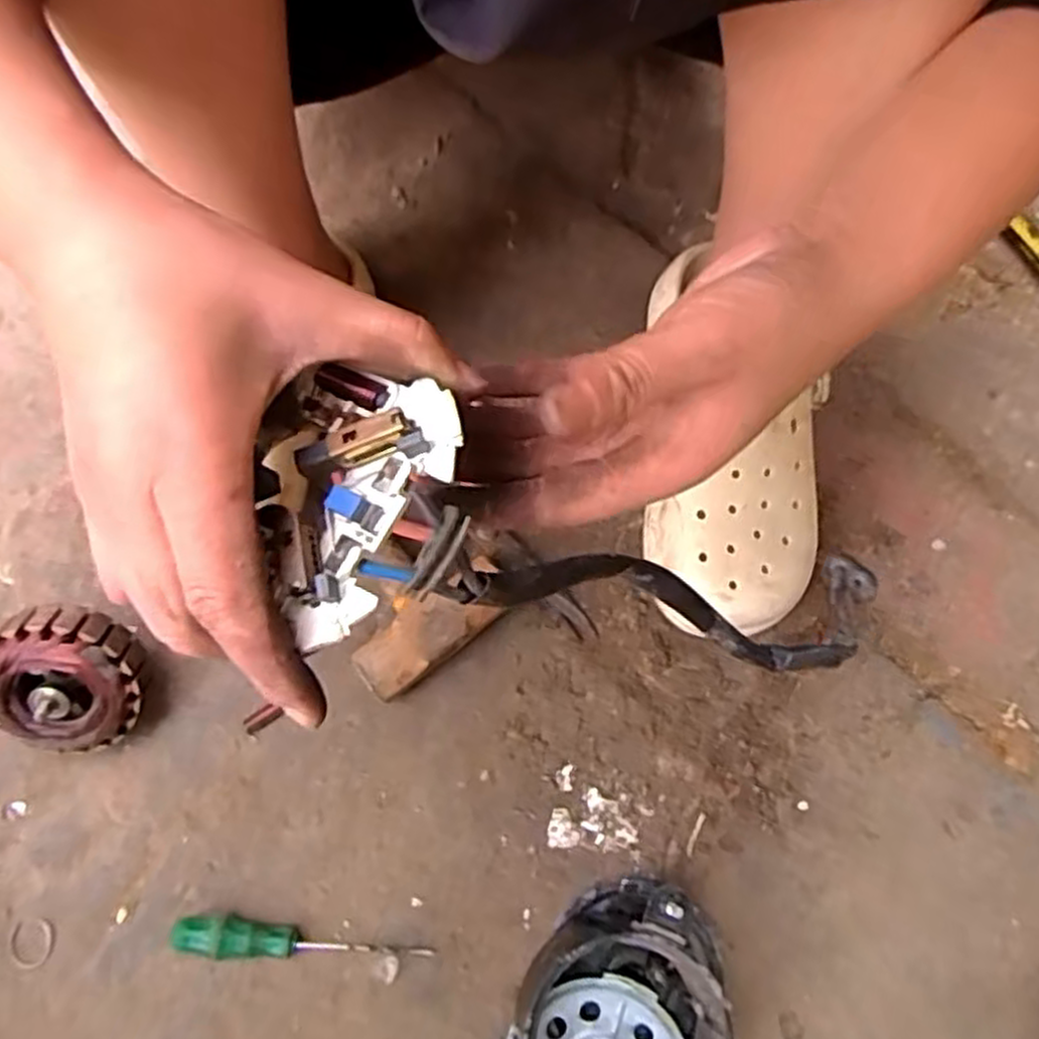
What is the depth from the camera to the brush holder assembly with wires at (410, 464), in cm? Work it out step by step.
Opposite edges: (263, 558), (876, 578)
True size across the line of sight ≈ 23.7 cm
Size in pixels = √((876 − 263)² + (578 − 558)²) = 613 px
Focal length ≈ 800 px
Distance = focal length × true size ÷ size in pixels = 800 × 23.7 ÷ 613 = 30.9 cm
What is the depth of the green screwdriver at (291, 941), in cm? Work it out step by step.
Opposite edges: (172, 948), (433, 950)
True size across the line of sight ≈ 15.0 cm
Size in pixels = √((433 − 172)² + (950 − 948)²) = 261 px
Distance = focal length × true size ÷ size in pixels = 800 × 15.0 ÷ 261 = 46.0 cm
